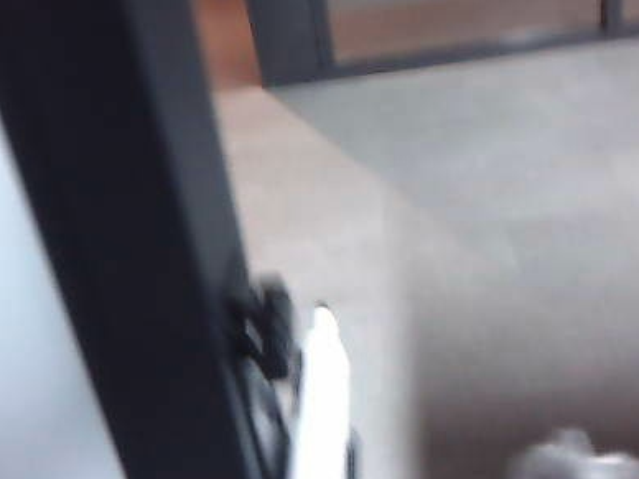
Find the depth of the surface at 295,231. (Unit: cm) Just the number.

195.7

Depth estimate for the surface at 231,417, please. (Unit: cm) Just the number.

16.3

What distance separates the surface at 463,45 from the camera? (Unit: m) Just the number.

2.682

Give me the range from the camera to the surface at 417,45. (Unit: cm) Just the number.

267.7

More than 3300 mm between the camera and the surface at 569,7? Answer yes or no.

no

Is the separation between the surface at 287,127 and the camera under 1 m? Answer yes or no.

no

